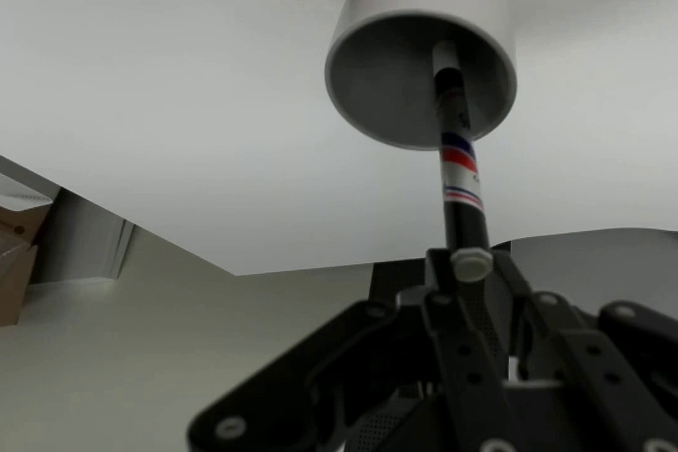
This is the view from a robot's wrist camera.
Give the depth of the slim black-and-white marker at 464,217 relative to the camera.
(A) 17 centimeters
(B) 27 centimeters
Answer: (A) 17 centimeters
More than 3 centimeters wide: is that true of the slim black-and-white marker at 464,217?
(A) No
(B) Yes
Answer: (A) No
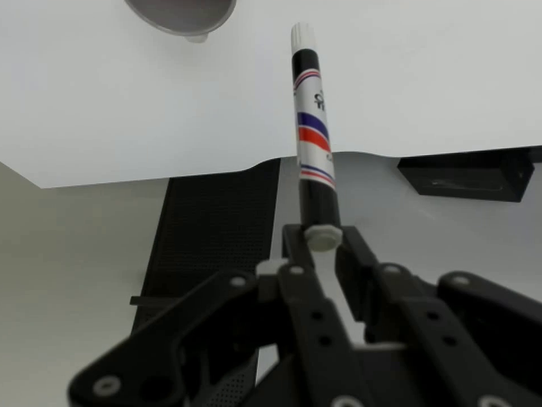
Give the depth of the mug at 184,17 relative to the camera.
(A) 31 centimeters
(B) 14 centimeters
Answer: (A) 31 centimeters
